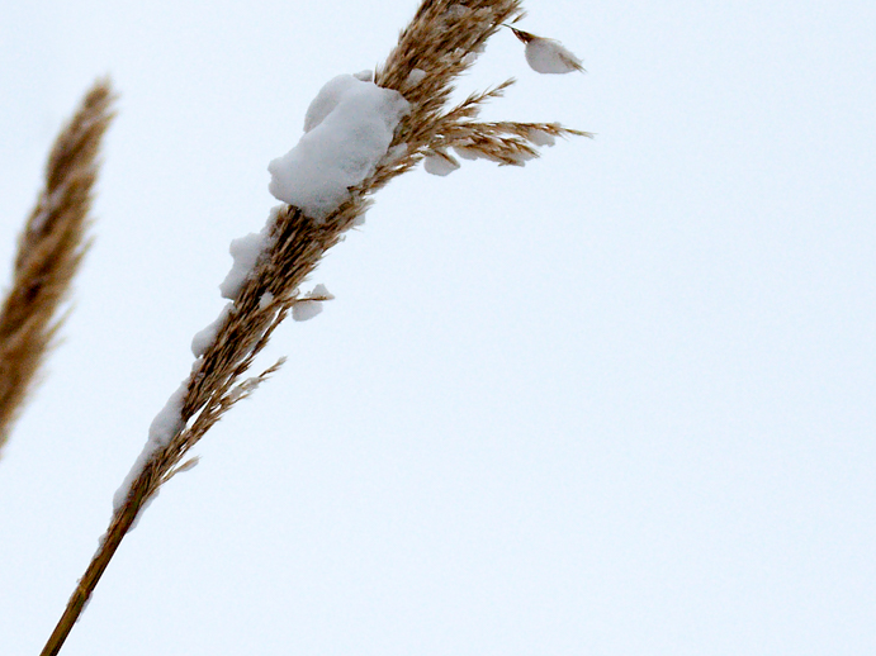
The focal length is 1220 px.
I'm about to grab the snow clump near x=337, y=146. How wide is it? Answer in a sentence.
Side to side, the width of the snow clump near x=337, y=146 is about 0.016 metres.
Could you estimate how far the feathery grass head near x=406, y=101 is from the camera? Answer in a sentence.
The camera is separated from the feathery grass head near x=406, y=101 by 0.250 metres.
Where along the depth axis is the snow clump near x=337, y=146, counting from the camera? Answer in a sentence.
The snow clump near x=337, y=146 appears at a camera distance of 0.243 metres.
